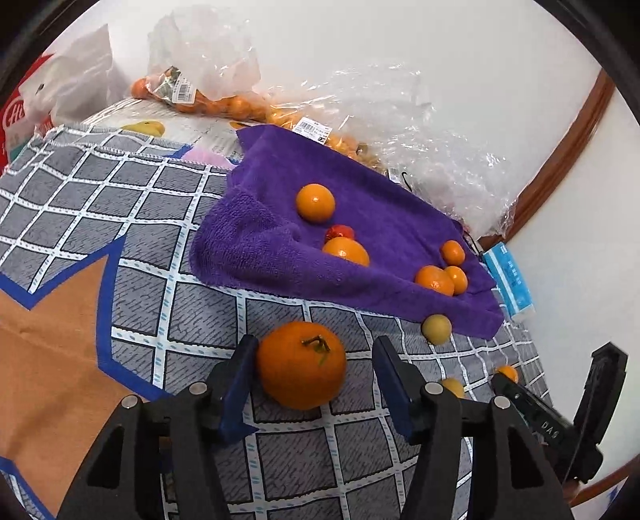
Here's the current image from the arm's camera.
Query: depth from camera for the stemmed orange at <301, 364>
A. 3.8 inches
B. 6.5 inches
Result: A.
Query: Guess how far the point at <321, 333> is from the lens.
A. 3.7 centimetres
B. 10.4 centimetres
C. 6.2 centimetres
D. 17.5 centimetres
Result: B.
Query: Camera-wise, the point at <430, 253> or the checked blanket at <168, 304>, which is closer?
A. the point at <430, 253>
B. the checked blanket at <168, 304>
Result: B.
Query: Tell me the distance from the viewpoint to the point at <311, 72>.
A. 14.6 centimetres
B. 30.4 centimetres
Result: B.
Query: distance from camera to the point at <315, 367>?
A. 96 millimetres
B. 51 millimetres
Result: A.
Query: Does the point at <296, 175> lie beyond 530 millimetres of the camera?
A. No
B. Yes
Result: A.
